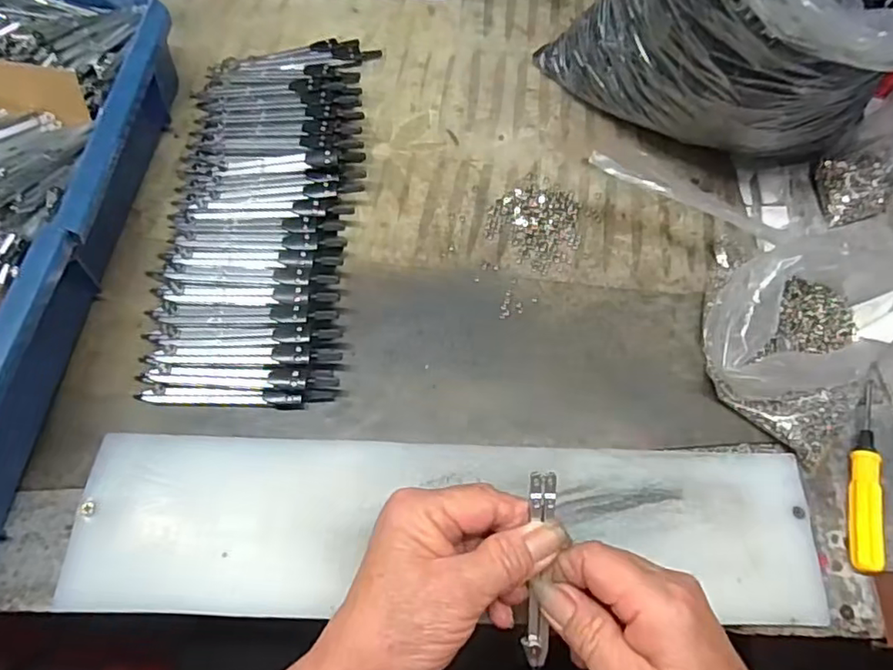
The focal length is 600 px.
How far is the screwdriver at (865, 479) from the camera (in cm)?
36.2
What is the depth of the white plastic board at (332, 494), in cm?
33.5
